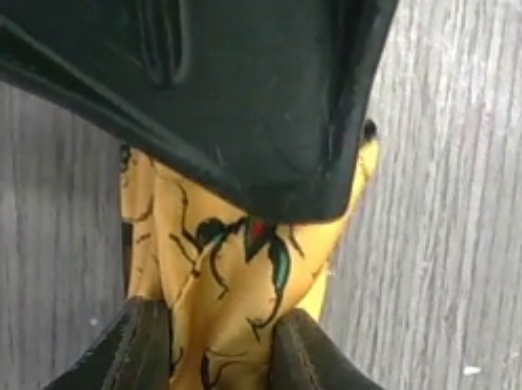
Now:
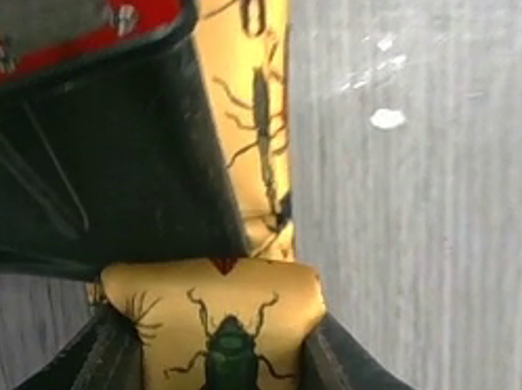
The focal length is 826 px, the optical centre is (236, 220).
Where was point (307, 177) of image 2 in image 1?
hidden
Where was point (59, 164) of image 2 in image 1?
moved
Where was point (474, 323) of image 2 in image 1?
[506, 200]
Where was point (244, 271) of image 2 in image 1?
moved
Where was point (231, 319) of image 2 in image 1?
moved
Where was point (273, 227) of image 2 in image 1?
moved
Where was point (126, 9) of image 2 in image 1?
moved
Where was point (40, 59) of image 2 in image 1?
moved
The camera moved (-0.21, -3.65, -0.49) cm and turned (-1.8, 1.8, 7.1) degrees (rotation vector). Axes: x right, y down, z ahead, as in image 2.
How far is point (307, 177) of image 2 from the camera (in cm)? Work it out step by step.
Match in image 1: hidden, so can't triangulate
Depth ≈ 15.9 cm
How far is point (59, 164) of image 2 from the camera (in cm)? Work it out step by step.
Match in image 1: it moved, so can't triangulate
Depth ≈ 10.3 cm
